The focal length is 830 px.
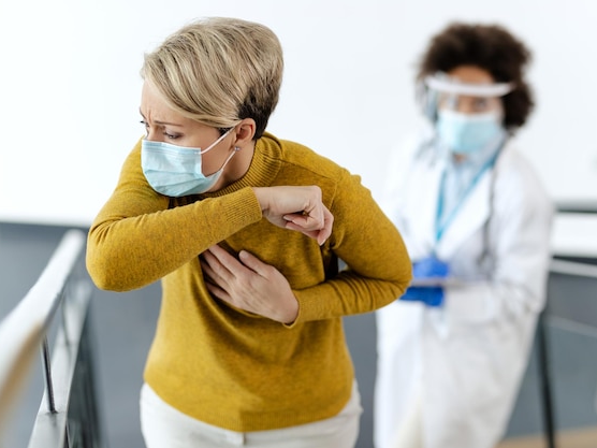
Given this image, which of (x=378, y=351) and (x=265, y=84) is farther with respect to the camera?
(x=378, y=351)

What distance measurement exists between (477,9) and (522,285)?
92 centimetres

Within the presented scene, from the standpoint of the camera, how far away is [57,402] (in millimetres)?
1082

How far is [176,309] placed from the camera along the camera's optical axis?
104 cm

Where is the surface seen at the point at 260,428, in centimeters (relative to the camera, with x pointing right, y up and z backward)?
(-5, -26, -104)

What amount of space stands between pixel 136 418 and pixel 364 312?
443mm

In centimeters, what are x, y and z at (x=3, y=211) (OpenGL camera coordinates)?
(-46, 2, -130)

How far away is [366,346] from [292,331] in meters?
0.96

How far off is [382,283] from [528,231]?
3.06ft

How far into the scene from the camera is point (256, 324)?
3.36ft

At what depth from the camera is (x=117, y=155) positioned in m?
1.03

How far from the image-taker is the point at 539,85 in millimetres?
2512

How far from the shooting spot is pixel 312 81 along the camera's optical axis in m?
1.44

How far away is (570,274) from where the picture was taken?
2526 millimetres

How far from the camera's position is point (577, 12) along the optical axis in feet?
8.11

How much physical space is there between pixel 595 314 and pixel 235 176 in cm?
183

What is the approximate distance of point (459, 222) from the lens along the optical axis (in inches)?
73.6

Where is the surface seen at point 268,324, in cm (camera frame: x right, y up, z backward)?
(-4, -13, -103)

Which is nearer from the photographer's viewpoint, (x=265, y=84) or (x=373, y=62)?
(x=265, y=84)

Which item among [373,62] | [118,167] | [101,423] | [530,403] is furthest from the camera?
[530,403]

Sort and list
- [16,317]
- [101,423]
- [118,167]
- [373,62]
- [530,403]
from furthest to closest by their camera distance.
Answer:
[530,403] > [373,62] > [101,423] > [118,167] > [16,317]

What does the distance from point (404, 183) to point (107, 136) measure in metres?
0.94

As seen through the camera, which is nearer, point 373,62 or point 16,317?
point 16,317
